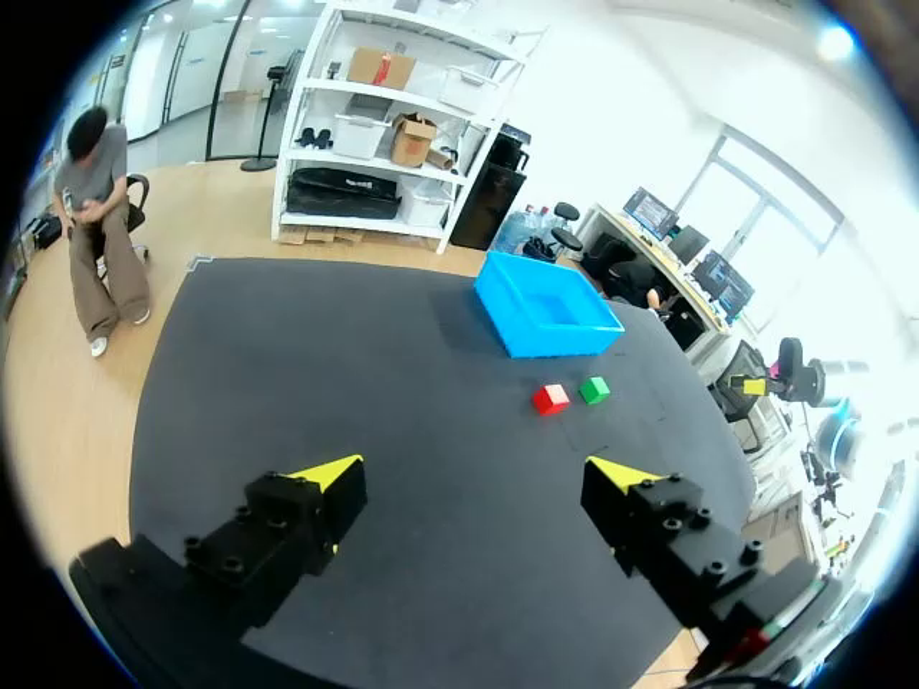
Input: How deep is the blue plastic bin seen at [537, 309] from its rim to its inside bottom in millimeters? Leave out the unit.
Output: 66
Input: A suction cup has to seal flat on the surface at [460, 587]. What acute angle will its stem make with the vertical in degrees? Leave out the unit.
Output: 0
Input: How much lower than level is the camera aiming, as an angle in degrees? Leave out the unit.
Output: 41
